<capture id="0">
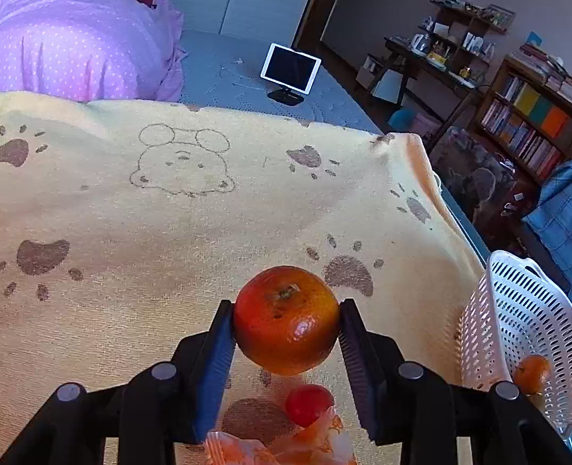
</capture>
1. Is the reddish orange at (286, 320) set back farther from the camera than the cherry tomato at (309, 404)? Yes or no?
no
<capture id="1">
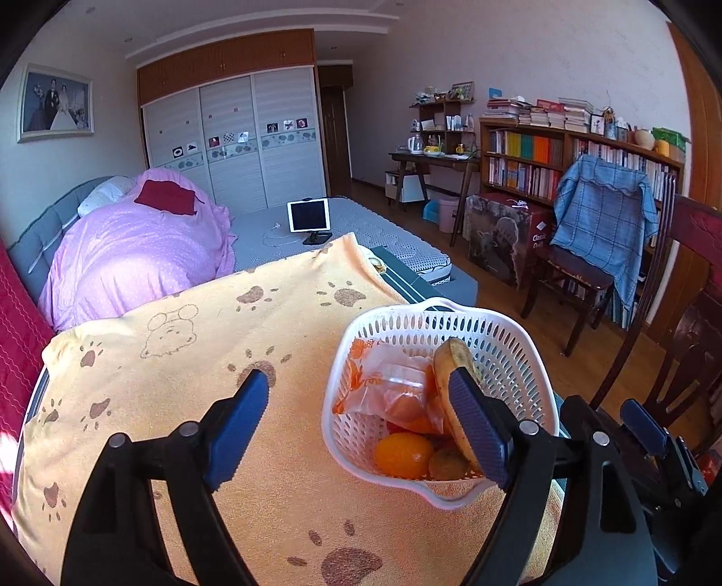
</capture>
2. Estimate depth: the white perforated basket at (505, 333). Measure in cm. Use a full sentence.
Looking through the camera, the white perforated basket at (505, 333) is about 23.4 centimetres away.
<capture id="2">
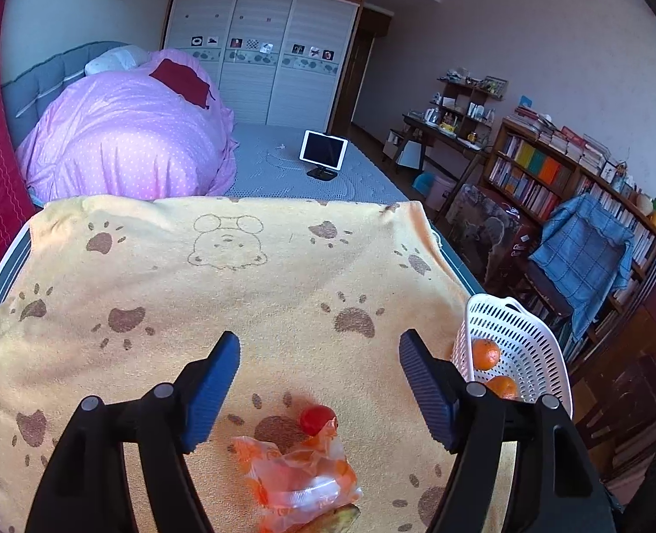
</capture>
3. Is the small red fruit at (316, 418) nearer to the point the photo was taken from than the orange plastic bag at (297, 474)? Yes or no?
no
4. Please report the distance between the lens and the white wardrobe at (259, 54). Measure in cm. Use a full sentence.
Relative to the camera, the white wardrobe at (259, 54) sits at a depth of 262.7 centimetres.
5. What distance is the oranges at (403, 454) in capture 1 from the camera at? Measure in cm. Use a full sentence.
Seen from the camera, the oranges at (403, 454) in capture 1 lies at a depth of 17.6 centimetres.
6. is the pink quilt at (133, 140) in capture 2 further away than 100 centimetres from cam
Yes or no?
no
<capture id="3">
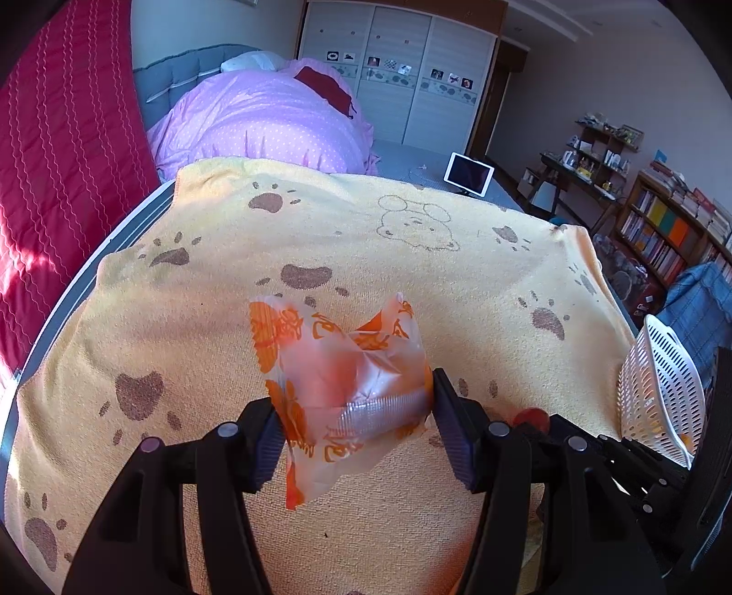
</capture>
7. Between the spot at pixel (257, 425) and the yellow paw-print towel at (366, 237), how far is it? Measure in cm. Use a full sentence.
Between the yellow paw-print towel at (366, 237) and the spot at pixel (257, 425), the distance is 23.8 centimetres.
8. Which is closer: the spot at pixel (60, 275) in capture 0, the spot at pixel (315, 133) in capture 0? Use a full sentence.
Between the spot at pixel (60, 275) in capture 0 and the spot at pixel (315, 133) in capture 0, the one that comes first in depth is the spot at pixel (60, 275) in capture 0.
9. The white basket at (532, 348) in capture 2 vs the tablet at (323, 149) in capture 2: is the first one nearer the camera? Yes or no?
yes
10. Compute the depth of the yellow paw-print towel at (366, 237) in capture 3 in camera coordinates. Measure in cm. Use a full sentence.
Looking through the camera, the yellow paw-print towel at (366, 237) in capture 3 is about 28.9 centimetres away.
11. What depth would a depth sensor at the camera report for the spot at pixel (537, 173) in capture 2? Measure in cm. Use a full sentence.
The camera is separated from the spot at pixel (537, 173) in capture 2 by 157.8 centimetres.
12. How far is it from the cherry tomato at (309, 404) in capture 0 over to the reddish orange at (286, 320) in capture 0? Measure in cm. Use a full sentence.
The real-world distance between the cherry tomato at (309, 404) in capture 0 and the reddish orange at (286, 320) in capture 0 is approximately 9.9 centimetres.
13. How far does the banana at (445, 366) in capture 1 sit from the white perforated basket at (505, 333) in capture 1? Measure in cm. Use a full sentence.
The direct distance between the white perforated basket at (505, 333) in capture 1 and the banana at (445, 366) in capture 1 works out to 9.4 centimetres.
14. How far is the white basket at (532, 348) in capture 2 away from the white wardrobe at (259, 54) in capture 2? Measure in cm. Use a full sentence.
The real-world distance between the white basket at (532, 348) in capture 2 and the white wardrobe at (259, 54) in capture 2 is approximately 376.1 centimetres.
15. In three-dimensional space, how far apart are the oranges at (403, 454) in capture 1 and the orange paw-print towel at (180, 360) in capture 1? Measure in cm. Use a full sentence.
The 3D distance between the oranges at (403, 454) in capture 1 and the orange paw-print towel at (180, 360) in capture 1 comes to 28.9 centimetres.
